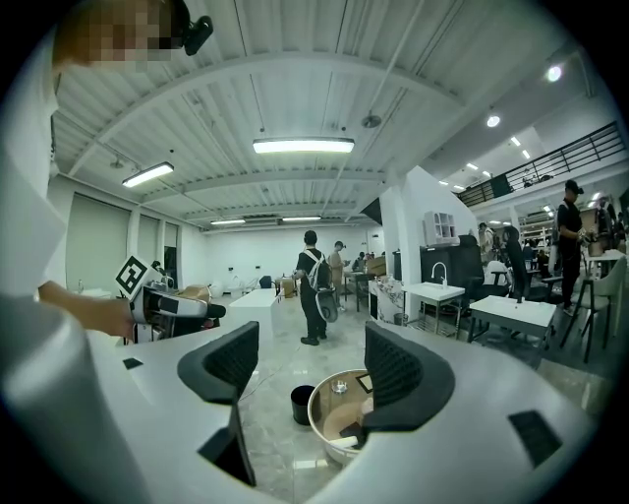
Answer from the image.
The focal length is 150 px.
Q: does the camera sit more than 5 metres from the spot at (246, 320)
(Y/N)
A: N
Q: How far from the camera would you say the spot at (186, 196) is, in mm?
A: 2651 millimetres
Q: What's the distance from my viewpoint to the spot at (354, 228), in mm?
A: 5253 millimetres
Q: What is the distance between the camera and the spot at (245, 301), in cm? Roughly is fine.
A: 251 centimetres
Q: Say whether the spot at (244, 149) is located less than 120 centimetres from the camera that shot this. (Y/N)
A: N
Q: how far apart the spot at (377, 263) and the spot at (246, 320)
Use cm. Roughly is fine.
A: 323 centimetres
